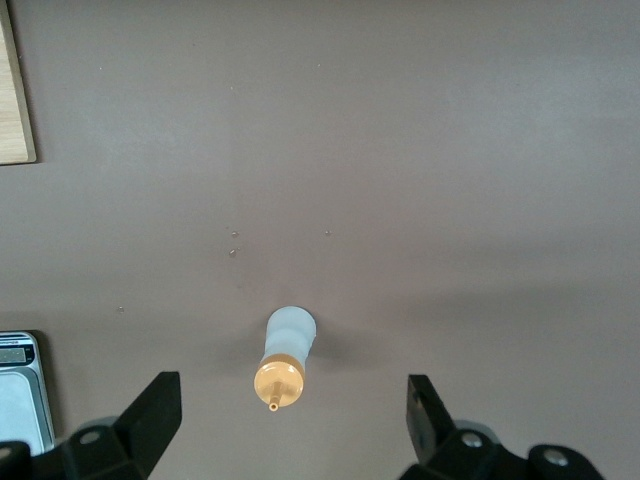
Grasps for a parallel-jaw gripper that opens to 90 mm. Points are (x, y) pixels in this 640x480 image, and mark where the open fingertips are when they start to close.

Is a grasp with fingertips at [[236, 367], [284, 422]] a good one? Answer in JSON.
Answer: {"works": false, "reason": "slips"}

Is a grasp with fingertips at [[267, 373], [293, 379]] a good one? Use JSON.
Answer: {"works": false, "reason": "slips"}

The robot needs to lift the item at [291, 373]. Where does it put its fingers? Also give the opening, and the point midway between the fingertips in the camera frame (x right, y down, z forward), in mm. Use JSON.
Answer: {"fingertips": [[246, 369], [313, 383]], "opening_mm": 74, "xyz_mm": [-45, 146, 417]}

